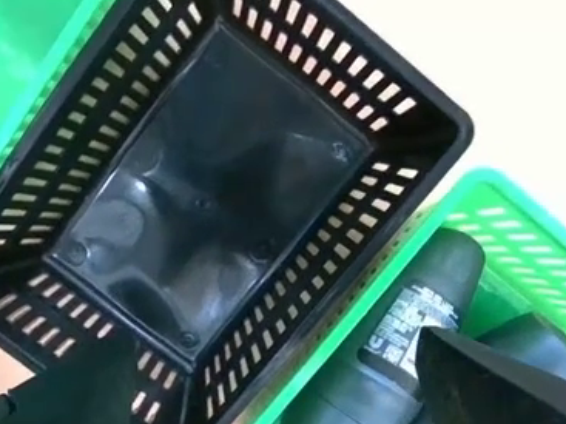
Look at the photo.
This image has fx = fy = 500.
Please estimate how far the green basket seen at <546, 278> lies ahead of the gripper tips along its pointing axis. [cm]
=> That'd be 8.1 cm.
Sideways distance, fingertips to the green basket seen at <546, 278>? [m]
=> 0.106 m to the right, roughly.
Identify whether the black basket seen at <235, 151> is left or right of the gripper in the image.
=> I'm going with left.
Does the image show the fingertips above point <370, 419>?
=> Yes.
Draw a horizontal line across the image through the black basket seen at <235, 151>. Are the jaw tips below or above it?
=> In the image, the jaw tips are below the black basket seen at <235, 151>.
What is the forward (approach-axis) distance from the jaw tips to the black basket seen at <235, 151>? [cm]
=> Around 11.7 cm forward.
